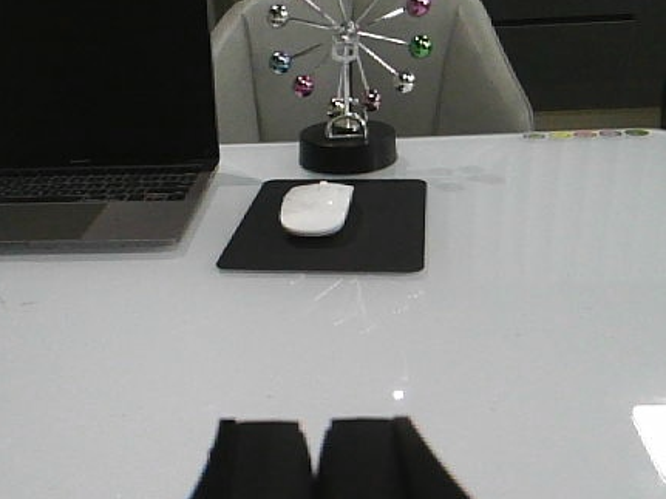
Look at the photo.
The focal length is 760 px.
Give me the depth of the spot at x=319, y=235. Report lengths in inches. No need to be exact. ~25 in.
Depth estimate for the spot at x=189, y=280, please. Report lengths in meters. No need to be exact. ~0.58 m.
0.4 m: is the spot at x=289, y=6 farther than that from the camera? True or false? True.
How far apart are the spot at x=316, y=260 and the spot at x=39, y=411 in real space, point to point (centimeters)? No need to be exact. ~25 cm.
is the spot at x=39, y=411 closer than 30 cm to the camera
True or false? False.
